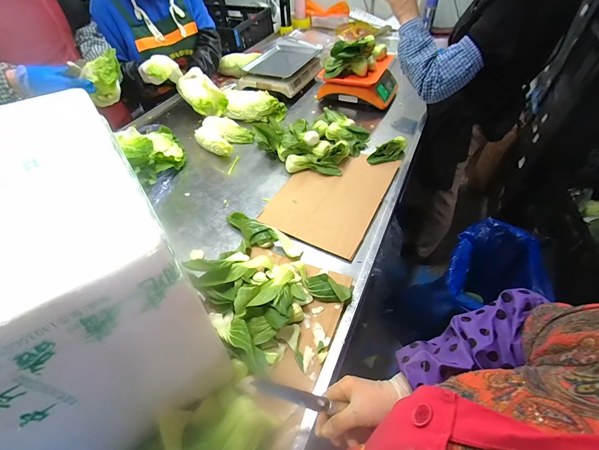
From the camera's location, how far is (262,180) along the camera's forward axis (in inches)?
34.75

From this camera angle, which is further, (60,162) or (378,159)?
(378,159)

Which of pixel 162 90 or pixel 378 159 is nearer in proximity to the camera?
pixel 378 159

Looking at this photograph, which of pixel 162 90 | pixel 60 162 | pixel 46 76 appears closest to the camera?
pixel 60 162

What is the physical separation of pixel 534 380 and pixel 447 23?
1.76 metres

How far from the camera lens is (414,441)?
22.9 cm

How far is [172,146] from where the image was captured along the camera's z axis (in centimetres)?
95.4

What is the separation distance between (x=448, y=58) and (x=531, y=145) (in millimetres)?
966

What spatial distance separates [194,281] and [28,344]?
1.163 ft

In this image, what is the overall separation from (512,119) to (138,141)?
1235mm

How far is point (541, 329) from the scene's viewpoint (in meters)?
0.28

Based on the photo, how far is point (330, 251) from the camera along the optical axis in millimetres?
684

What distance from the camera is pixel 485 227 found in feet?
3.10

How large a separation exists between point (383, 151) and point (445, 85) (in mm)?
229

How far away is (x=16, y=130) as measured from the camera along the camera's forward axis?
42.9 cm

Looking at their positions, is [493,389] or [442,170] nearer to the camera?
[493,389]

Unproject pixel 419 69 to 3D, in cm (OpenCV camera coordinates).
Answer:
(32.7, -42.4, 77.0)

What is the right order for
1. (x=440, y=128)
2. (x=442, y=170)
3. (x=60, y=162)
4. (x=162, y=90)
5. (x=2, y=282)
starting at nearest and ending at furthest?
(x=2, y=282) < (x=60, y=162) < (x=440, y=128) < (x=442, y=170) < (x=162, y=90)

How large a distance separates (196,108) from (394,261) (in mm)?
994

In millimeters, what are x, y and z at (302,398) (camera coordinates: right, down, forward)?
(5, 234, 381)

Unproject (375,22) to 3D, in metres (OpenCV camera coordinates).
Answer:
(0.434, -1.155, 1.609)

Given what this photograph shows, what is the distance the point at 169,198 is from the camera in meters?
0.84

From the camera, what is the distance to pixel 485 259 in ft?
3.31
